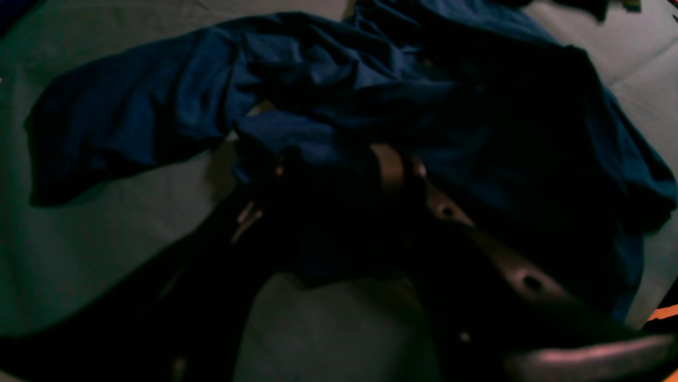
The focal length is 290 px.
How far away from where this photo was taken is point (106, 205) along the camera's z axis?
19.7 centimetres

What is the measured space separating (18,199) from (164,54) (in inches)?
5.93

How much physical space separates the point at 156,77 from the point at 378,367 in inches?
10.70

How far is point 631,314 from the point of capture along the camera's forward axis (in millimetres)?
195

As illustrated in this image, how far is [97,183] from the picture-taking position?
20.2 cm

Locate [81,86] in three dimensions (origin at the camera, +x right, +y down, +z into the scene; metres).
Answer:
(-0.201, -0.082, 0.217)

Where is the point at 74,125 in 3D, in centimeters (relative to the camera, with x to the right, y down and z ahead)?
(-19.6, -5.0, 20.6)

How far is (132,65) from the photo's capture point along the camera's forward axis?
0.764 feet

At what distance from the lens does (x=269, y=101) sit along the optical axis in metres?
0.236

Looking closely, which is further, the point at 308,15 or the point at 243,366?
the point at 308,15

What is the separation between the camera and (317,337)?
17.6 cm

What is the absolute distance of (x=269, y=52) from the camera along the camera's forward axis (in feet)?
0.817

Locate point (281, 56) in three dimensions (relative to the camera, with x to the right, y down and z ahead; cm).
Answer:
(-5.4, -11.9, 24.8)

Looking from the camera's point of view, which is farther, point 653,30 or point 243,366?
point 653,30

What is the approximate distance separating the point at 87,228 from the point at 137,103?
3.92 inches

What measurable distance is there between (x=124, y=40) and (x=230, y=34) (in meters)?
0.093

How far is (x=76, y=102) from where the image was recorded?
21.2 cm

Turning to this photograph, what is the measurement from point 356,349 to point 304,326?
0.035 meters

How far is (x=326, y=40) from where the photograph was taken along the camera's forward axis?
0.238 meters

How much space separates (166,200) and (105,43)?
16.8cm

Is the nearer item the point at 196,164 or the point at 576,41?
the point at 196,164
